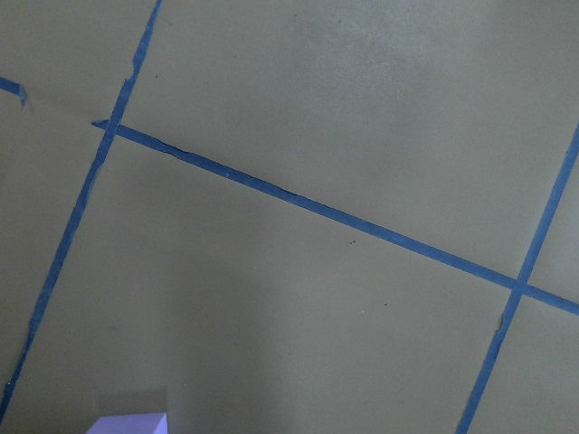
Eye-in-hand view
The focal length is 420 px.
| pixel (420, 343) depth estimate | 383 mm |
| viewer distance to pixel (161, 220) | 379 mm |
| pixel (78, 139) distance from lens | 377 mm |
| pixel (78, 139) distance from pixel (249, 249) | 183 mm |
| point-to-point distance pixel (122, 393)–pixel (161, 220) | 162 mm |
